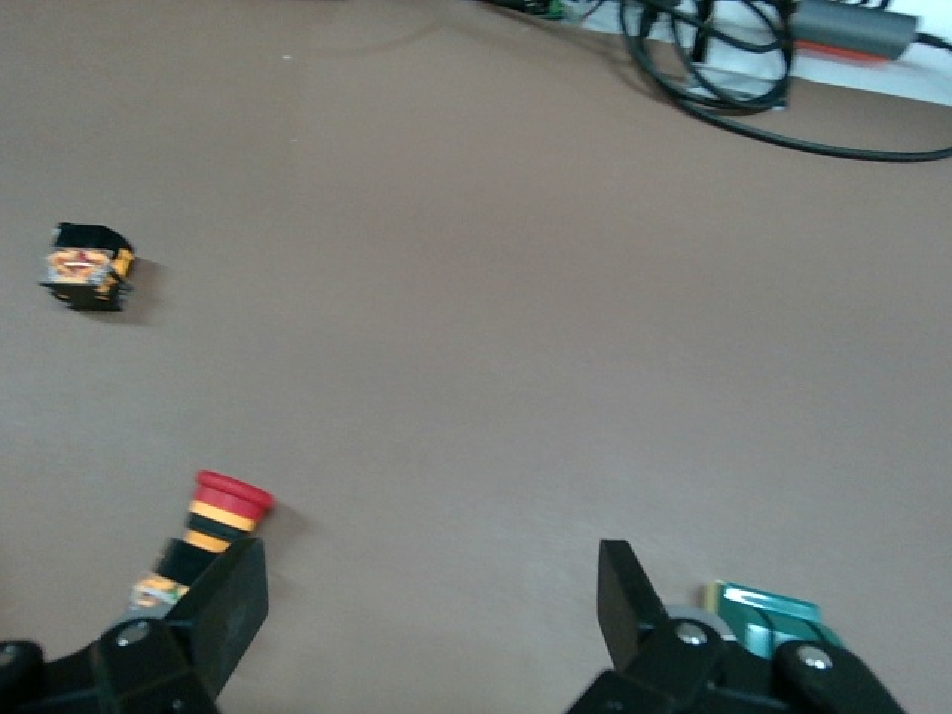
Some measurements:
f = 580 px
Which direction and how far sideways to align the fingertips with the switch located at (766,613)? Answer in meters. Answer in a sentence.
To be in line with the switch located at (766,613), the fingertips should slide 0.133 meters to the right.
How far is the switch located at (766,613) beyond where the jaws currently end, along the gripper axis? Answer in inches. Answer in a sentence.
Looking down the gripper's axis, the fingertips are behind the switch located at (766,613) by 3.0 inches.
